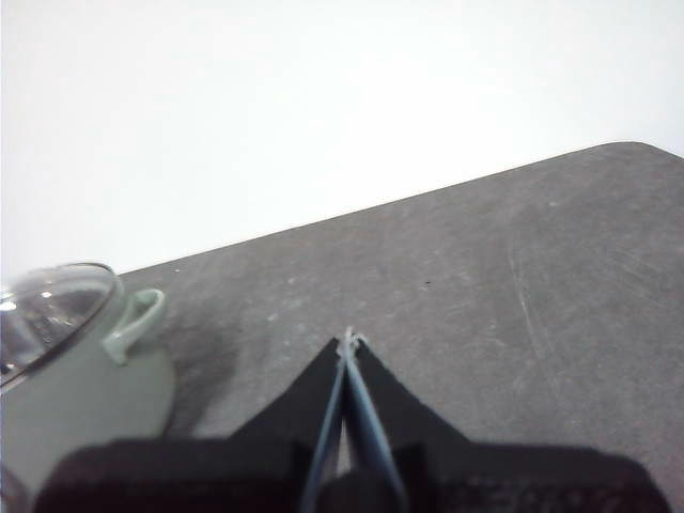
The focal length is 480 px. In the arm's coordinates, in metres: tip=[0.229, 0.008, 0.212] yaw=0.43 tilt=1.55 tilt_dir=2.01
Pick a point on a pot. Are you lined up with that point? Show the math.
Pot: at (91, 374)
Where the gripper would land if it went straight down: below the image
Error right in the image ~ -0.215 m
Error up in the image ~ 0.186 m
Image right, in the arm's axes = (cos(yaw), sin(yaw)) = (cos(0.43), sin(0.43)) = (0.909, 0.417)
Image up, in the arm's axes = (-sin(yaw), cos(yaw)) = (-0.417, 0.909)
Move = error right * image right + error up * image up = -0.215 * (0.909, 0.417) + 0.186 * (-0.417, 0.909) = (-0.273, 0.079) m
Goal = tip + move = (0.229, 0.008) + (-0.273, 0.079) = (-0.044, 0.087) m
Distance to move = sqrt((-0.273)**2 + 0.079**2) = 0.284 m
Lined up (within 0.02 m)? 0.284 >= 0.02, so no
